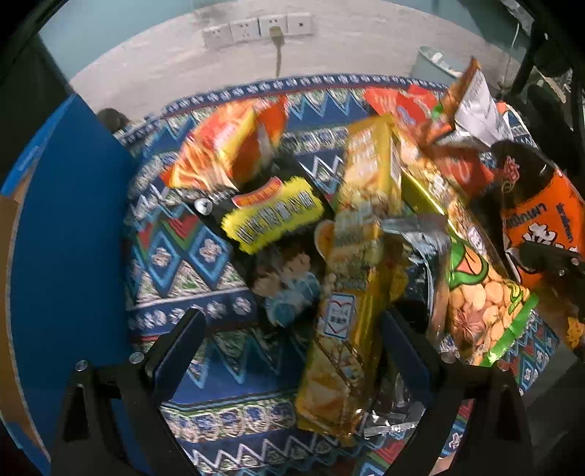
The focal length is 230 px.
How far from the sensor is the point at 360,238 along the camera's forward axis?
0.112 meters

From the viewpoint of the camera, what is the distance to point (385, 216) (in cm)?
11.3

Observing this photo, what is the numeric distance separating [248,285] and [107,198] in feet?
0.478

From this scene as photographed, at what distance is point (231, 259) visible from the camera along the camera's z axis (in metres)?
0.150

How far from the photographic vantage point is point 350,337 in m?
0.096

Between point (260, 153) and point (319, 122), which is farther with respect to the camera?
point (319, 122)

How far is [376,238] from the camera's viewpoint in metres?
0.108

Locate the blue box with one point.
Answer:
(70, 234)

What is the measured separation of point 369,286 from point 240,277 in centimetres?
8.8

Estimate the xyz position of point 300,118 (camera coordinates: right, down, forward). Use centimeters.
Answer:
(0.9, -12.5, 19.4)

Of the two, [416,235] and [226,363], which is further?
[226,363]

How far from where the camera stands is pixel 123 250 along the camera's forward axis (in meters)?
0.156

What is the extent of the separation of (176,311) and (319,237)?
4.18 inches

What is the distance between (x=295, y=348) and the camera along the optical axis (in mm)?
139

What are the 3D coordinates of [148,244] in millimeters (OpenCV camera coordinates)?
(-109, -2, 147)

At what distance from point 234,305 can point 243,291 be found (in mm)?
12

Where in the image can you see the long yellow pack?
(355, 264)

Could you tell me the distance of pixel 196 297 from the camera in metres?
0.140

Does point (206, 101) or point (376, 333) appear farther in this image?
point (206, 101)

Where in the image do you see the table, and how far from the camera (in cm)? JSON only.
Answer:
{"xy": [205, 256], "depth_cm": 15.0}
